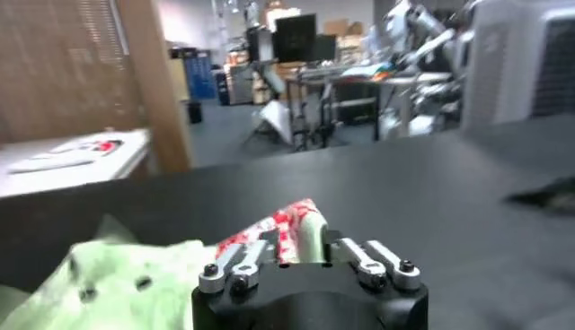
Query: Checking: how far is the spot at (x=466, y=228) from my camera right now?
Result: 14.2 in
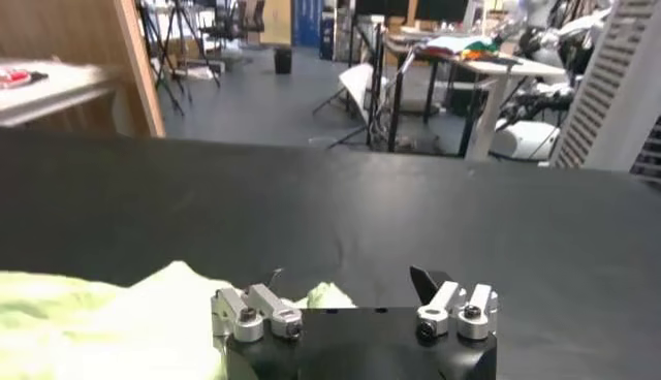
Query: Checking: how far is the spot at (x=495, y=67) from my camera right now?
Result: 51.1 in
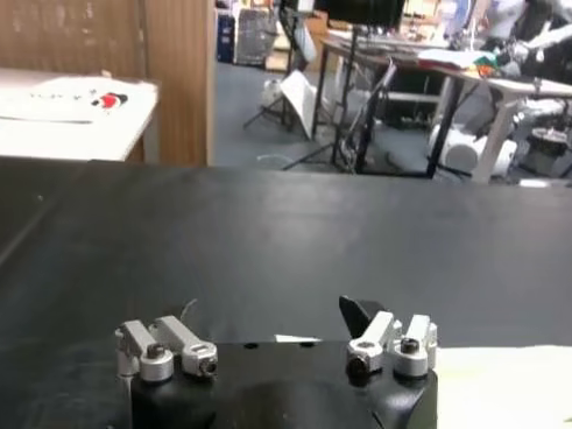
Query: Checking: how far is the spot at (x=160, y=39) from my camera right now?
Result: 42.4 in
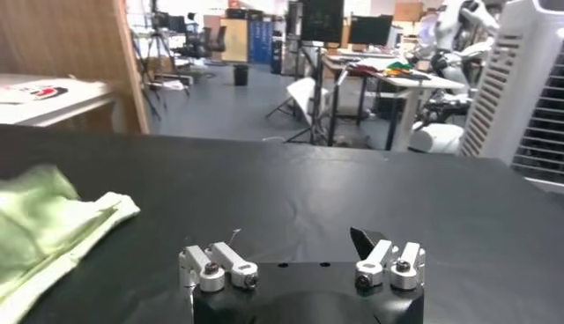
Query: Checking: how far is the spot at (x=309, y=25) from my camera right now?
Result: 82.5 in
